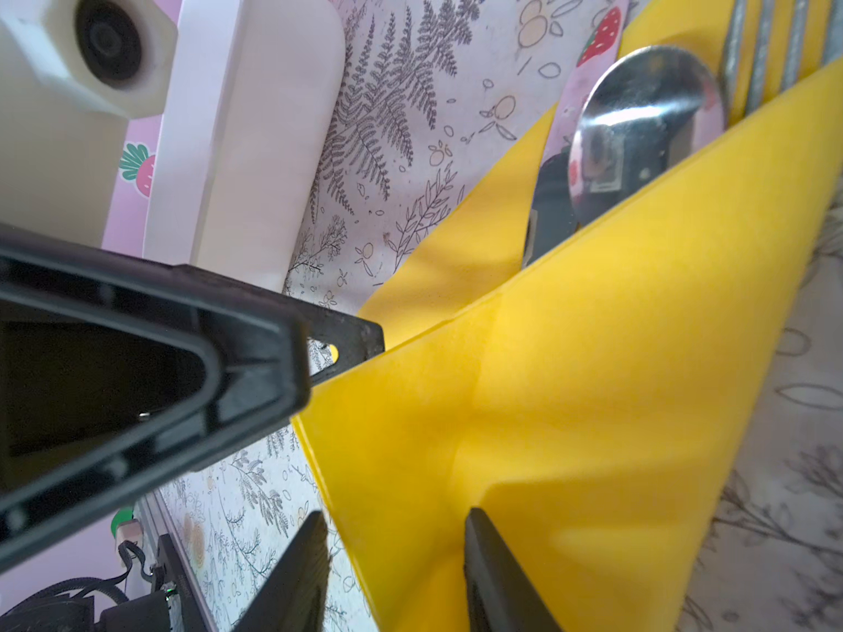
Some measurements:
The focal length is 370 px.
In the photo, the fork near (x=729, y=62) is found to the right of the gripper.
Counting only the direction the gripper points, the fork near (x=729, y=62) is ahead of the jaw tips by 4.3 centimetres.
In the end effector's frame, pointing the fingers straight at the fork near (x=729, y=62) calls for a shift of 8.2 centimetres to the right and 10.0 centimetres up.
